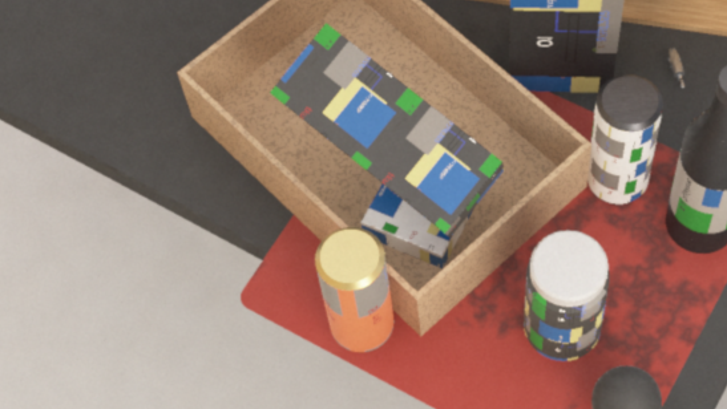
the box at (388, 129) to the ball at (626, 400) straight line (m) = 0.28
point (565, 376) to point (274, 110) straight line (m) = 0.36
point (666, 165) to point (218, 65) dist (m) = 0.40
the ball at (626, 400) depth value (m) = 1.16
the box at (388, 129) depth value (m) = 1.20
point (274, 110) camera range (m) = 1.36
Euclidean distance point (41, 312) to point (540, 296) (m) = 1.00
